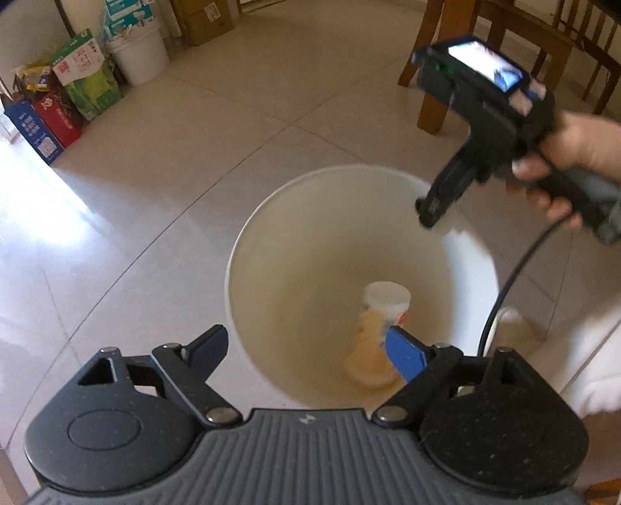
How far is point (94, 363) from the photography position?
0.07 m

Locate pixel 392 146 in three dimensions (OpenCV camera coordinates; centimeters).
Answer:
(21.5, -28.9, 67.2)

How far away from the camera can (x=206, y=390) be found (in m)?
0.07

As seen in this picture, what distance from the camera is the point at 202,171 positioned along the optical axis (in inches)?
26.75

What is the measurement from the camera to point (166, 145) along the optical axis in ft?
2.46

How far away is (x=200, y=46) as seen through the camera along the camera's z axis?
1106 millimetres

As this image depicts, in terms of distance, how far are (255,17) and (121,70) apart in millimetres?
868

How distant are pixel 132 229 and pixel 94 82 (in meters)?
0.83

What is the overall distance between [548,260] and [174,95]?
4.211ft

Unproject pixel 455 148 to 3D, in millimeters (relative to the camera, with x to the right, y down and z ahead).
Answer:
(395, -299, 663)

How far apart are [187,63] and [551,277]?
5.013 ft

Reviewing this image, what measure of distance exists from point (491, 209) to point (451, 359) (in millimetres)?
639

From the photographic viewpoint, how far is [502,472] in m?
0.04

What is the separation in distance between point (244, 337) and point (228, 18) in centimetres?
165.1

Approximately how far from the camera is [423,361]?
0.10 metres

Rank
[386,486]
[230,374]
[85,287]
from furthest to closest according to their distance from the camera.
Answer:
[85,287], [230,374], [386,486]

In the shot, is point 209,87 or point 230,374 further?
point 209,87

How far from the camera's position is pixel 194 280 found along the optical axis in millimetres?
553

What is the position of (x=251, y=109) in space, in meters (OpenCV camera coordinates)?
(-0.166, -0.454, 0.780)

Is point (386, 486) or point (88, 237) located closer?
point (386, 486)

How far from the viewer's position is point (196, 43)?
1.10 meters

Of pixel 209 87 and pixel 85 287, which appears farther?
pixel 209 87

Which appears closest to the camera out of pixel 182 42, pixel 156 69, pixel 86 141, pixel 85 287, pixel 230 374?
pixel 230 374
